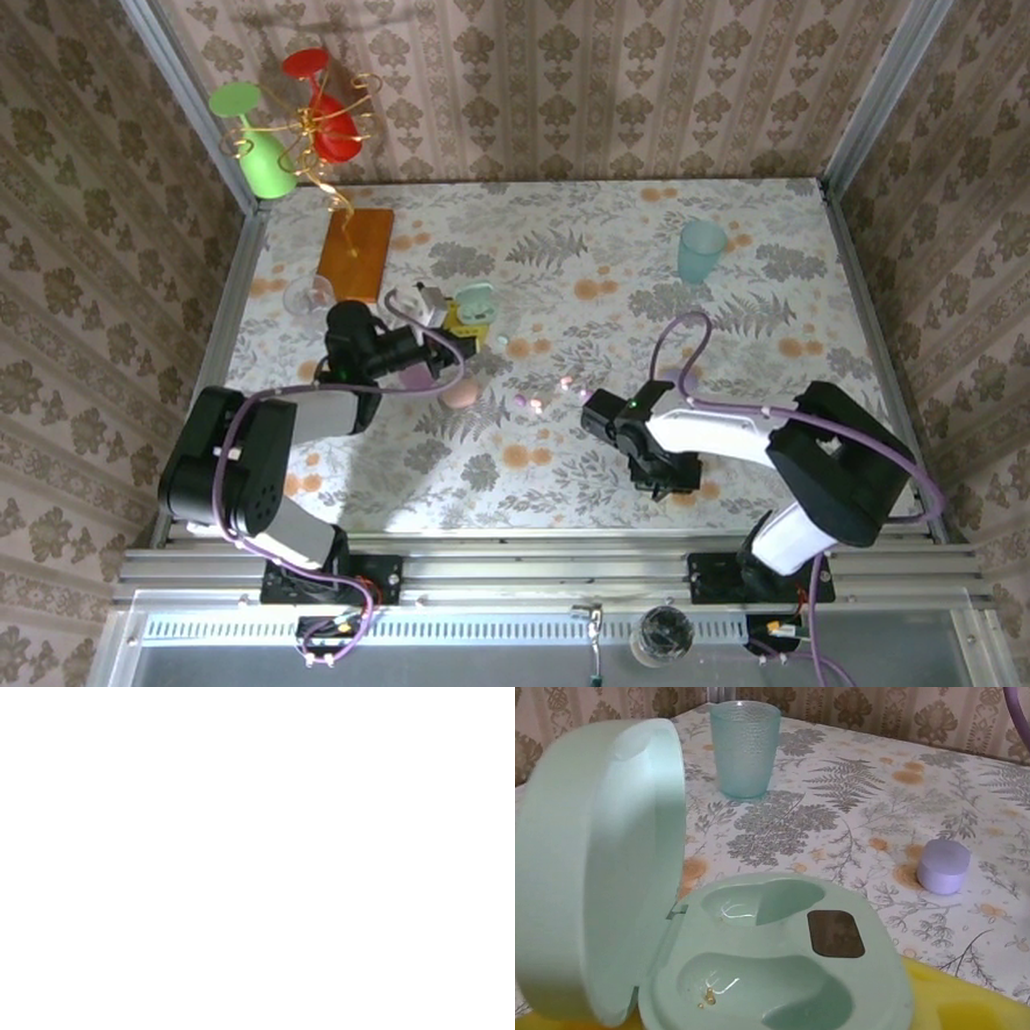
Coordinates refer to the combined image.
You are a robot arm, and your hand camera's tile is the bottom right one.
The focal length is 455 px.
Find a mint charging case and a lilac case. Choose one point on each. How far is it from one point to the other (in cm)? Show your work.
Mint charging case: pixel (778, 1003), depth ~ 6.8 cm
Lilac case: pixel (943, 866), depth ~ 38.4 cm
Offset in the image plane ~ 14.7 cm
Depth offset = 38.4 - 6.8 = 31.6 cm
Distance = sqrt(offset in the image plane**2 + depth offset**2) = sqrt(14.7**2 + 31.6**2) = 34.9 cm
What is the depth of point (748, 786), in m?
0.51
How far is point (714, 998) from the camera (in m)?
0.07
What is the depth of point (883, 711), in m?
0.77
